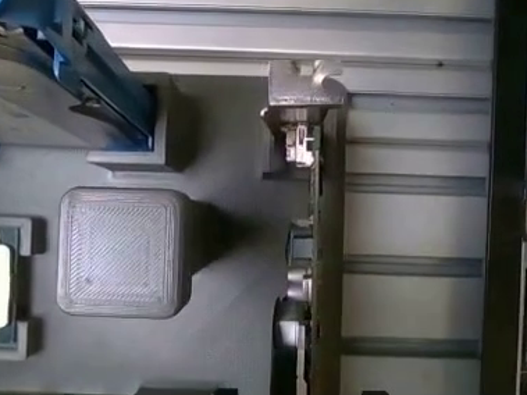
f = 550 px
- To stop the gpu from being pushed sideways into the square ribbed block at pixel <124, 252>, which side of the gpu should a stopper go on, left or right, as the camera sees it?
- Left.
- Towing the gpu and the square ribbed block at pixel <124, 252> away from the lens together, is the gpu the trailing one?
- No.
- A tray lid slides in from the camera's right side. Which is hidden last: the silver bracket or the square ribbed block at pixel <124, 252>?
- The square ribbed block.
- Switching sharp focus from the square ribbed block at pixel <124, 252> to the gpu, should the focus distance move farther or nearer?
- Farther.
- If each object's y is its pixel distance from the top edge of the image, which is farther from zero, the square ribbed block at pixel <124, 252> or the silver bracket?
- The square ribbed block.
